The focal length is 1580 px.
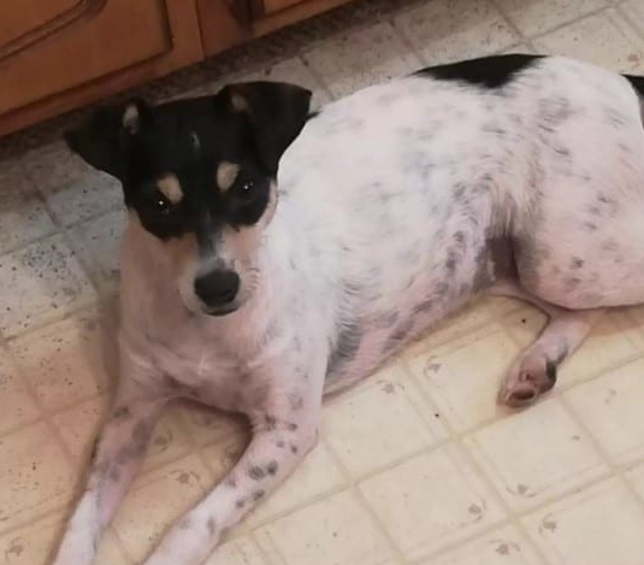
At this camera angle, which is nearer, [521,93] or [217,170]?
[217,170]

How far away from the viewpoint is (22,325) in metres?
2.35

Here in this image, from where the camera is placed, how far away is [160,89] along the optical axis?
264cm

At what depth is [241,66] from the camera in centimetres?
267

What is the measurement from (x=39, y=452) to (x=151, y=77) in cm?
64

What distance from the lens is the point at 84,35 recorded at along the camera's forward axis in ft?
7.66

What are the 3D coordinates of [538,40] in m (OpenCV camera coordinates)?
(0.37, -0.41, 2.67)

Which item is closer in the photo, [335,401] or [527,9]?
[335,401]

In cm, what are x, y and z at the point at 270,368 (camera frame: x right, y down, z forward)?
(-7, 11, 206)

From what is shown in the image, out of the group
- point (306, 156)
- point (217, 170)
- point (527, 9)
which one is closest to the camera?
point (217, 170)

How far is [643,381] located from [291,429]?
0.52 metres

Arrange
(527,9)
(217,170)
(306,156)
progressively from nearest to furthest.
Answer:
1. (217,170)
2. (306,156)
3. (527,9)

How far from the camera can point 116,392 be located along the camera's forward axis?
2259 millimetres

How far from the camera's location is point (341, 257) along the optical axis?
213cm

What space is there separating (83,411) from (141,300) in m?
0.29

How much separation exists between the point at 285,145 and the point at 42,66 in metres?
0.63

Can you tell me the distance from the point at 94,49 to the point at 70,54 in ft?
0.12

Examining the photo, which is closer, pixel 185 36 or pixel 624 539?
pixel 624 539

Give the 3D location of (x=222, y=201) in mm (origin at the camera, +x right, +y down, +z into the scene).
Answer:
(-116, -94, 1838)

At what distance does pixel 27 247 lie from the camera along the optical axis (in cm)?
246

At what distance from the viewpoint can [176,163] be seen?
182 cm

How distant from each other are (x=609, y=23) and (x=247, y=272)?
3.47 feet

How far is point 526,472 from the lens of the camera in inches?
84.5
